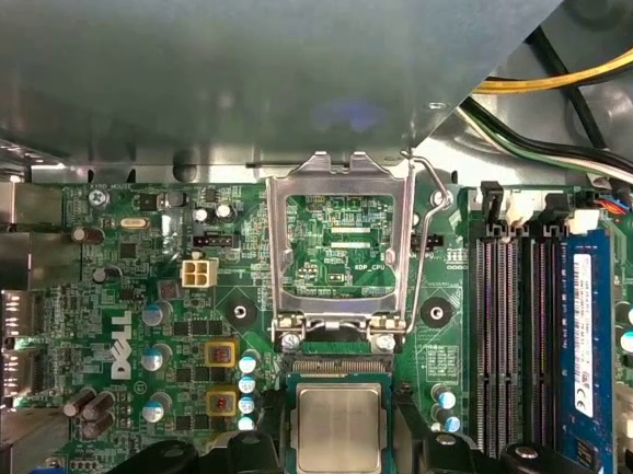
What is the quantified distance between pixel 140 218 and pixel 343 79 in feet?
0.372

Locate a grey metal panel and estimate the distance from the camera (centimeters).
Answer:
(237, 67), 7.9 centimeters

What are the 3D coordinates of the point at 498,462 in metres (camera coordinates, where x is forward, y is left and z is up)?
(0.105, -0.045, -0.055)

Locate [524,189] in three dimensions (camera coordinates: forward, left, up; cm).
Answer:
(16.8, -8.1, 1.8)

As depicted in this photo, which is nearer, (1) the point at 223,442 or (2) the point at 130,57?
(2) the point at 130,57

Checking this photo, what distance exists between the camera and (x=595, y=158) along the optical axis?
163mm

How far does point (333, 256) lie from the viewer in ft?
0.550

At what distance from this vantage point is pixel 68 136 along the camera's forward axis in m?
0.132

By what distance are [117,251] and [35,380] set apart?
0.190ft

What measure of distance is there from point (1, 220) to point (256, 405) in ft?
0.357

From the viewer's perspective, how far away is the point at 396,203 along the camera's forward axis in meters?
0.145

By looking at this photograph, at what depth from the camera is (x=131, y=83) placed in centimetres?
8.8

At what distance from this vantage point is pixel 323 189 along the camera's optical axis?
0.469 feet

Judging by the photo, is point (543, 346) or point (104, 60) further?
point (543, 346)

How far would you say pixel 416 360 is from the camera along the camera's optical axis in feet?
0.547

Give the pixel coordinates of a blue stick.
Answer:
(586, 350)

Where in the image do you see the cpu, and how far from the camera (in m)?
(341, 427), 0.151 m

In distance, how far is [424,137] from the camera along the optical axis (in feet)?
0.427

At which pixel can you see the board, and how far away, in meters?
(149, 252), 0.168 meters

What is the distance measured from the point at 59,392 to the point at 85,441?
0.022 metres

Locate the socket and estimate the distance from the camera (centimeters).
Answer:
[341,368], 15.6 centimeters

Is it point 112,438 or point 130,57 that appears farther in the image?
point 112,438
